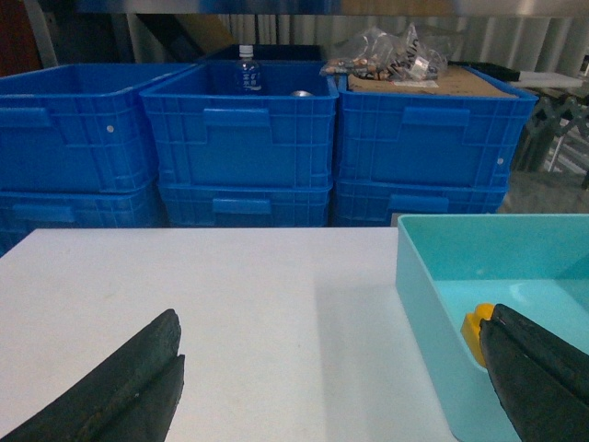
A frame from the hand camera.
Q: Which is farther out, point (352, 217) or the desk at pixel (231, 305)?
(a) the desk at pixel (231, 305)
(b) point (352, 217)
A: b
Q: is point (52, 323) closer than 21 cm to the camera
(a) Yes
(b) No
A: b
Q: Which object, point (261, 384) or point (413, 200), has more distance to the camera?
(a) point (261, 384)
(b) point (413, 200)
A: b
Q: Depth reading at point (242, 357)?
(a) 39.5 cm
(b) 21.6 cm
A: a
Q: What is the distance between point (352, 217) and the desk at pixel (231, 305), measured point to point?
(a) 57.3 cm
(b) 97.2 cm
(c) 33.8 cm
A: c
Q: Camera-to-point (439, 247) range?
(a) 48.1 cm
(b) 23.0 cm
A: a
Q: Not the pixel distance, the real one: how far is point (439, 247) from point (413, 200)?
(a) 90.1 cm
(b) 43.5 cm
(c) 21.1 cm
A: c
Q: Point (363, 297): more than 100 cm from the lens or not?
(a) Yes
(b) No
A: b
